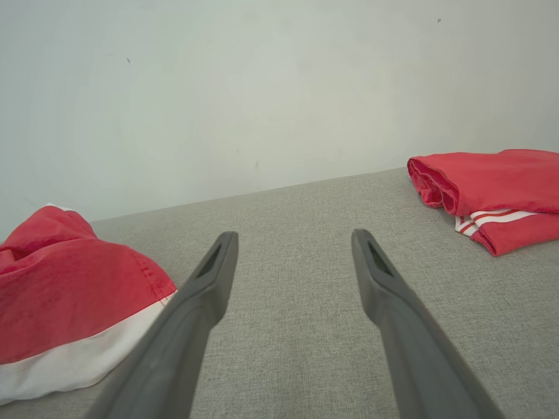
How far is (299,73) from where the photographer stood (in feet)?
1.690

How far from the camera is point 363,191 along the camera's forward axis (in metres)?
0.371

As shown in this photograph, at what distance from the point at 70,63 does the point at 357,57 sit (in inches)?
20.66

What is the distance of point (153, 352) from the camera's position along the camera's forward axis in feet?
0.213

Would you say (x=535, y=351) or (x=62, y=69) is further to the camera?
(x=62, y=69)

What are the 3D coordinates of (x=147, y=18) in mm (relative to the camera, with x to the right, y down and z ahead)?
(-225, -327, 498)

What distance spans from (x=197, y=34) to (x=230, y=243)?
0.525m

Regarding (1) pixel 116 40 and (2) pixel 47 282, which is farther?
(1) pixel 116 40

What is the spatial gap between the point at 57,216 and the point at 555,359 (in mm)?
422

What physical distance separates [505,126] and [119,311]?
2.210ft

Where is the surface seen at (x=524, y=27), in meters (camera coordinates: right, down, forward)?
(0.420, -0.313, 0.442)

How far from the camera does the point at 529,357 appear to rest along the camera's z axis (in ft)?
0.517

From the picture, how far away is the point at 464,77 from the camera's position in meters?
0.487

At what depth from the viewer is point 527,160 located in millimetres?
297

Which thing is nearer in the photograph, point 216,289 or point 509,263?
point 216,289

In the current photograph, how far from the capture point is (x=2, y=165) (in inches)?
26.14

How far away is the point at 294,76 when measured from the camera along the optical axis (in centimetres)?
51.8
